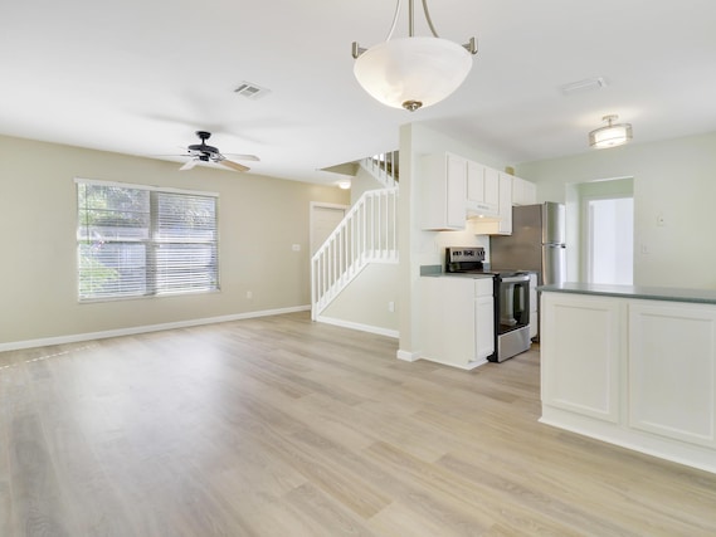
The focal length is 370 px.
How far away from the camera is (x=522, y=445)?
7.17ft

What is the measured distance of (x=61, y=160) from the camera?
185 inches

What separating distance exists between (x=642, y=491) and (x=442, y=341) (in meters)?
2.17

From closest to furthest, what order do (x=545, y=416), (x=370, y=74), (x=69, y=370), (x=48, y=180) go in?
(x=370, y=74)
(x=545, y=416)
(x=69, y=370)
(x=48, y=180)

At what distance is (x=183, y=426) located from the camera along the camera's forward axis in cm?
246

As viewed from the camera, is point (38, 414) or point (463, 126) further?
point (463, 126)

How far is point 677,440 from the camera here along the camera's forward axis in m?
2.01

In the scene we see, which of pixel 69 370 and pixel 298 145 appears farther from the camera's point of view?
pixel 298 145

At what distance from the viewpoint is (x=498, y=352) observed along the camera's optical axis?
3852 millimetres

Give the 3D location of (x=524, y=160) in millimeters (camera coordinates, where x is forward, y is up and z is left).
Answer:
(5326, 1581, -2428)

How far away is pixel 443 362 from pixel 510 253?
2.09m

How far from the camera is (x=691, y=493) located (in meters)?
1.74

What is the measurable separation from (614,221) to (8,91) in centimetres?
740

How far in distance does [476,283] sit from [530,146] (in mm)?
2194

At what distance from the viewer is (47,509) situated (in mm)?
1679

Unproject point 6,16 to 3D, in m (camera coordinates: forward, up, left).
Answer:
(2.15, 1.47, 2.05)

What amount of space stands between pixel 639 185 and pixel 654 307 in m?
3.29

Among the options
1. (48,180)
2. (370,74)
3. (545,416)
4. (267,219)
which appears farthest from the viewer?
(267,219)

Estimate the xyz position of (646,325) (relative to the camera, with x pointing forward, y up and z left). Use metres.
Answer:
(2.09, -0.33, -1.66)

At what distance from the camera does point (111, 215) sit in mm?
5097

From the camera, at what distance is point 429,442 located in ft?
7.35

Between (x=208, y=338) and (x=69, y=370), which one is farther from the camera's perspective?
(x=208, y=338)

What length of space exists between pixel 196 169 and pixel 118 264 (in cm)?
186
